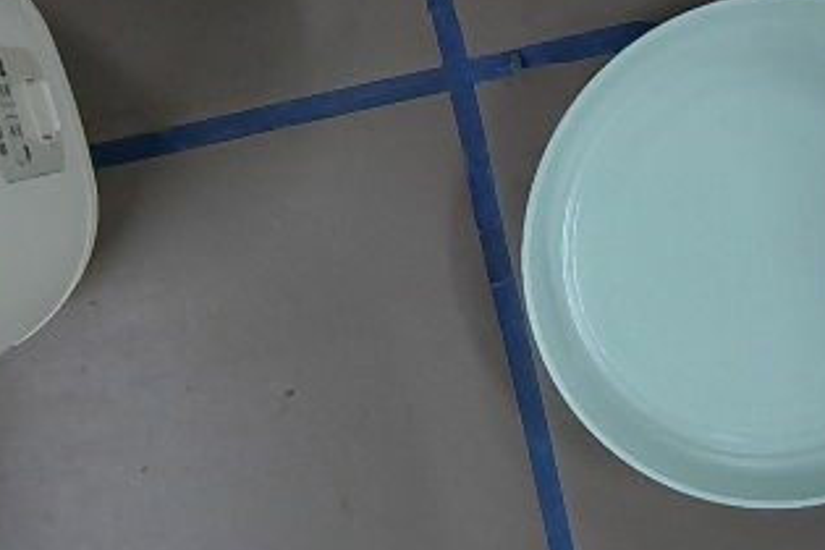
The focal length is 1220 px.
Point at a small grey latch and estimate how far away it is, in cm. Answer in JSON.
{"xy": [17, 111], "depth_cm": 38.7}
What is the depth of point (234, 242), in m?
0.491
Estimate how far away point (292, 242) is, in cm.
49.2
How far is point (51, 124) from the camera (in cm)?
40.9
